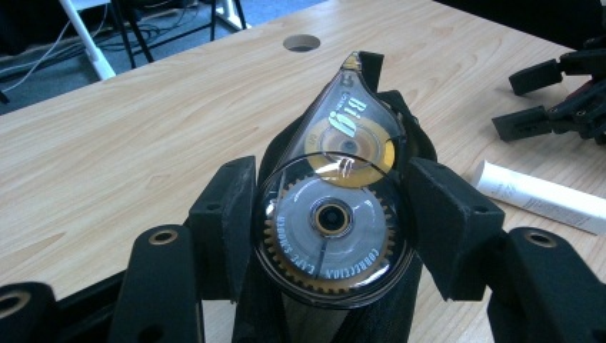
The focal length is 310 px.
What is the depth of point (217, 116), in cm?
31.5
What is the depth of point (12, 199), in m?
0.250
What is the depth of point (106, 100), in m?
0.336
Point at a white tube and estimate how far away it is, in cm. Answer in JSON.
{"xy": [562, 203], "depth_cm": 21.5}
